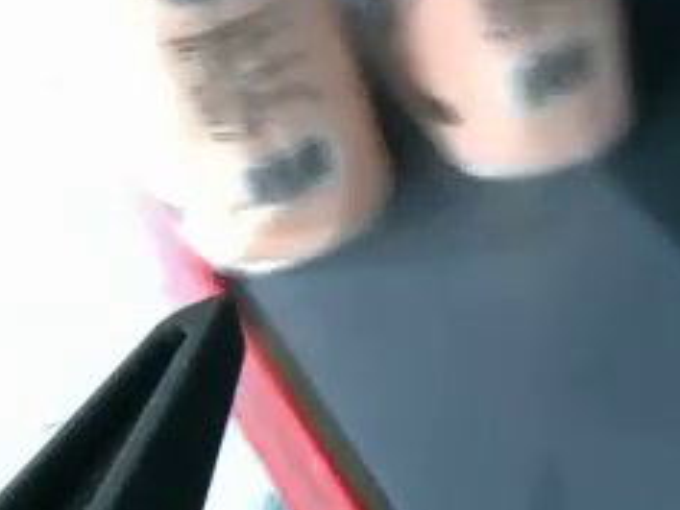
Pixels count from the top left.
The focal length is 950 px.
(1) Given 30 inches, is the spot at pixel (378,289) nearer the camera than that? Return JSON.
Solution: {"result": true}
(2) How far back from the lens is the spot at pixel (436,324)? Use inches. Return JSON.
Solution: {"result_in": 12.8}
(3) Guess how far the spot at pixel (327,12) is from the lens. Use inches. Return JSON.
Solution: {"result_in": 12.2}
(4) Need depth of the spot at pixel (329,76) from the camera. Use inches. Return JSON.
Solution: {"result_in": 12.6}
